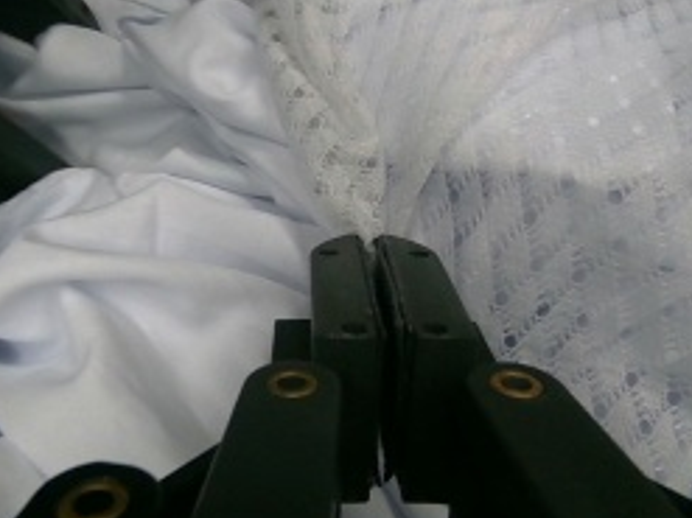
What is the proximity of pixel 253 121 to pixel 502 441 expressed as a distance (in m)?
0.099

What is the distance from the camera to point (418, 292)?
3.42 inches

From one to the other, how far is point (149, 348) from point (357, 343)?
0.075m

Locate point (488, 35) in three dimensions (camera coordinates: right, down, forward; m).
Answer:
(0.033, -0.052, 0.144)

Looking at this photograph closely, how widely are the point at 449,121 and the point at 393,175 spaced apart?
17 mm

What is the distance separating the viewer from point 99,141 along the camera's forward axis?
0.157 meters

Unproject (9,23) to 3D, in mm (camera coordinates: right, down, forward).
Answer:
(-93, -65, 164)

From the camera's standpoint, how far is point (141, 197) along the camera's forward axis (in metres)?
0.142

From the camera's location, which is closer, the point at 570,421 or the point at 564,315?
the point at 570,421

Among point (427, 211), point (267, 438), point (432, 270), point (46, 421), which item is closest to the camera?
point (267, 438)

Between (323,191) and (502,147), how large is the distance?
0.046m

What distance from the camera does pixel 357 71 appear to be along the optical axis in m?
0.134

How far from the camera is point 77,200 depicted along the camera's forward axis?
0.466 feet

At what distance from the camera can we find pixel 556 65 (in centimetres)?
15.8

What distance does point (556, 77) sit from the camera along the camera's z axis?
15.6cm

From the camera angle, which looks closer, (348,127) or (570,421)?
(570,421)

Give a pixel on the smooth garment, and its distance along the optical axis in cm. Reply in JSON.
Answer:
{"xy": [102, 295], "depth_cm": 13.4}

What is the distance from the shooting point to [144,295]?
13.6 cm

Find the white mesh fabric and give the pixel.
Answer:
(620, 141)
